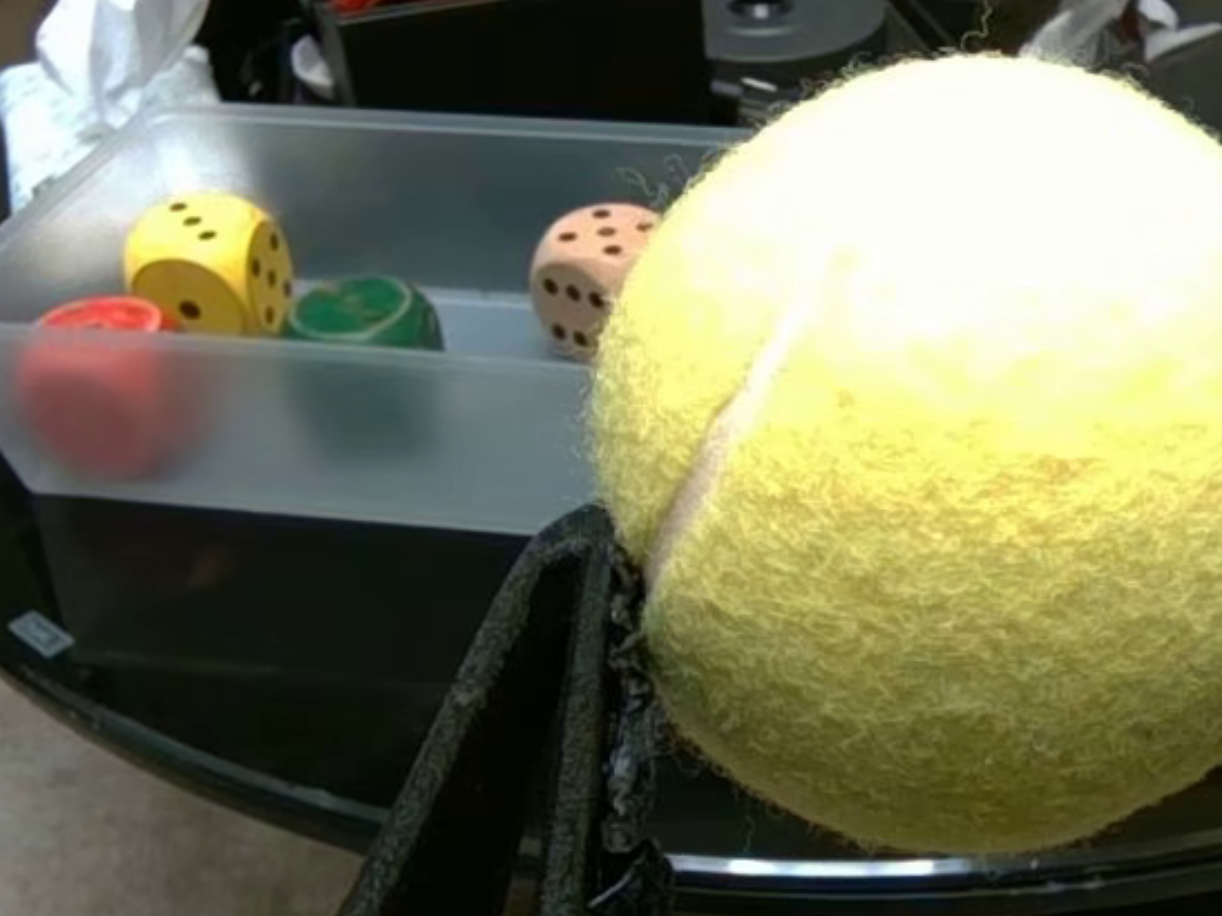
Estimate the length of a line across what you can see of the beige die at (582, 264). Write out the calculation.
Physical size ≈ 5.4 cm
Edge pixels: (550, 331), (611, 204)
Apparent size = sqrt((611 - 550)^2 + (331 - 204)^2) = 141 px
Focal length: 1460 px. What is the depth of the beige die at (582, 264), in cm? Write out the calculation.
Depth = focal length * physical size / apparent size = 1460 * 5.4 / 141 = 55.9 cm
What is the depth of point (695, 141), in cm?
56.8
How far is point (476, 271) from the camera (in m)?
0.610
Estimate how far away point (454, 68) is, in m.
0.638
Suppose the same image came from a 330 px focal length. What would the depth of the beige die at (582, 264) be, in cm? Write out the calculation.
Depth = focal length * physical size / apparent size = 330 * 5.4 / 141 = 12.6 cm
